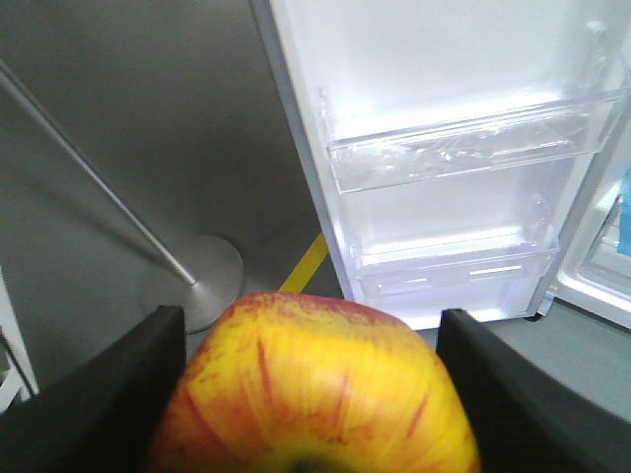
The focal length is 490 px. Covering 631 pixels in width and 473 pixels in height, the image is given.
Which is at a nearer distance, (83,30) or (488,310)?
(488,310)

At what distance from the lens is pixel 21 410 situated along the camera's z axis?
2.74 inches

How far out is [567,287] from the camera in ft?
3.199

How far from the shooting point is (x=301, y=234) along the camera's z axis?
1.355 m

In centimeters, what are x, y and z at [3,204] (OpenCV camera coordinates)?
(-109.0, -7.3, 171.5)

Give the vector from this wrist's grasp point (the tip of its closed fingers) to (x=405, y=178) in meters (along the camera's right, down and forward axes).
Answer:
(0.097, -0.079, 0.402)

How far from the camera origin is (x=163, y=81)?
188.1 cm

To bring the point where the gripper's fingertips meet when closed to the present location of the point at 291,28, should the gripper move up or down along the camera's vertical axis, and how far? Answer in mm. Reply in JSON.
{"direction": "up", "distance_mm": 195}

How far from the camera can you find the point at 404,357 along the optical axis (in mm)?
94

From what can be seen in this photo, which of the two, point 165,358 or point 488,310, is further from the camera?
point 488,310

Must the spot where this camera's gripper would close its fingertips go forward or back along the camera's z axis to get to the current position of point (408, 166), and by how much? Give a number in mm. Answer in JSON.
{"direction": "forward", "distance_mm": 390}

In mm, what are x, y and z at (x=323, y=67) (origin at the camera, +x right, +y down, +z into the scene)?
(8, -152, 470)

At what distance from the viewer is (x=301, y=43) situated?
1.401 ft

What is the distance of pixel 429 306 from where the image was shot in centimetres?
95.7

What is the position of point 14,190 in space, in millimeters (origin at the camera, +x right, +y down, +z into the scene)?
(-1068, -123, 1742)

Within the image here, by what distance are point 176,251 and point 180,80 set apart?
80.3 centimetres

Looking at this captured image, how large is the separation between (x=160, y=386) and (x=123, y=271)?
1.412 metres

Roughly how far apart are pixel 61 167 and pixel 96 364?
6.194ft

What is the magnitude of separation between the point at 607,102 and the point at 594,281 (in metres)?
0.650

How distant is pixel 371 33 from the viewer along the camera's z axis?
1.508 ft

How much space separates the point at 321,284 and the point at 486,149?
804mm

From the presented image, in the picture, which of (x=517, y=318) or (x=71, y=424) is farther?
(x=517, y=318)

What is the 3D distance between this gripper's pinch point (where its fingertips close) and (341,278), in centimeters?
71.5

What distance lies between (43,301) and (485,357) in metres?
1.577

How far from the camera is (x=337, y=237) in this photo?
27.93 inches

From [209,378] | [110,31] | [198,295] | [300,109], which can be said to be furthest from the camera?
[110,31]

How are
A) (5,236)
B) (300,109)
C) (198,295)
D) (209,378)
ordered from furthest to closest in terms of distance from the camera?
(5,236) > (198,295) > (300,109) > (209,378)
